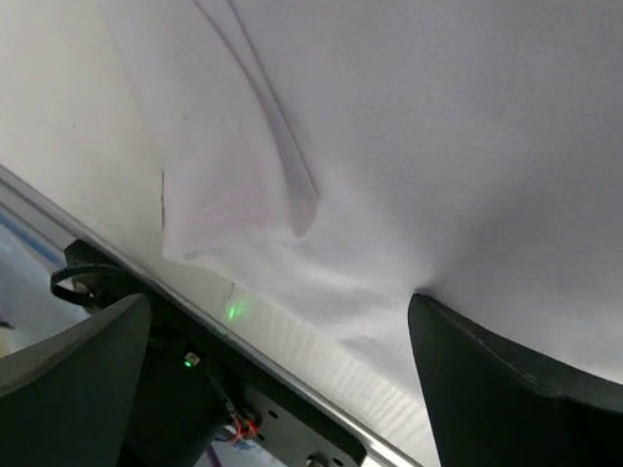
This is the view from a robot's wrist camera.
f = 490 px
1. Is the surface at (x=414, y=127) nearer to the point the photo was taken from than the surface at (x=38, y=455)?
Nope.
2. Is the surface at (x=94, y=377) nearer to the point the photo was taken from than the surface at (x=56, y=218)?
Yep.
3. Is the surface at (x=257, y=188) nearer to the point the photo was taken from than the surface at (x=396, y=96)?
Nope.
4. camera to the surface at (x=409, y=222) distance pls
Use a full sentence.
In camera coordinates, the surface at (x=409, y=222) has a depth of 14.1 cm.
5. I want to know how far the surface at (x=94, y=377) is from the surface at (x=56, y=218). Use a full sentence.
The direct distance between the surface at (x=94, y=377) and the surface at (x=56, y=218) works out to 20.3 cm.
